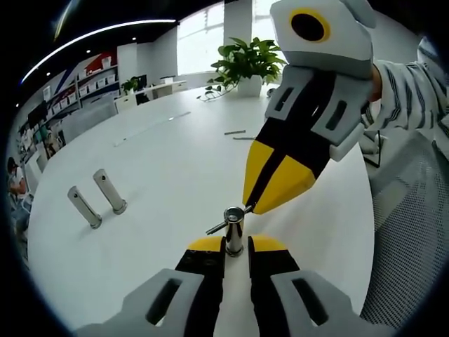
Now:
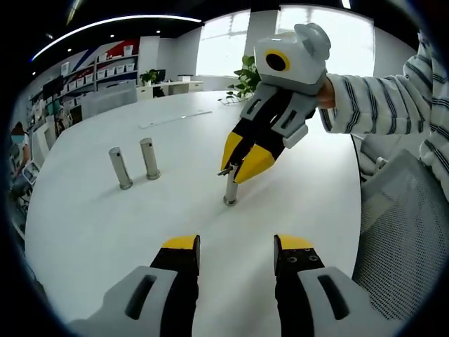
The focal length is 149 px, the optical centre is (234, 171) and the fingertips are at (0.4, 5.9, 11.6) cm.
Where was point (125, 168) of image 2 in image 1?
[89, 206]
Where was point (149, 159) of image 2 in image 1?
[109, 193]
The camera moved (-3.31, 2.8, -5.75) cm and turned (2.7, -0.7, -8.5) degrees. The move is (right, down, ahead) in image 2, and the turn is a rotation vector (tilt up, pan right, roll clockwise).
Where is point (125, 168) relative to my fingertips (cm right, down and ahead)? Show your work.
Match in image 1: (89, 206)
Lens distortion: too large to triangulate
Depth by eye ≈ 18.1 cm
Right of the camera ≈ -16.5 cm
Down from the camera ≈ -0.5 cm
Offset = (right, down, depth) − fingertips = (-16.5, -0.5, 18.1) − (0.4, 5.9, 11.6) = (-16.9, -6.4, 6.5) cm
Between the fingers? no
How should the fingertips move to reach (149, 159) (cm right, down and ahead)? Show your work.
Match in image 1: (109, 193)
Lens distortion: too large to triangulate
Depth by eye ≈ 19.6 cm
Right of the camera ≈ -12.6 cm
Down from the camera ≈ -1.7 cm
Offset = (right, down, depth) − fingertips = (-12.6, -1.7, 19.6) − (0.4, 5.9, 11.6) = (-13.0, -7.6, 8.0) cm
Between the fingers? no
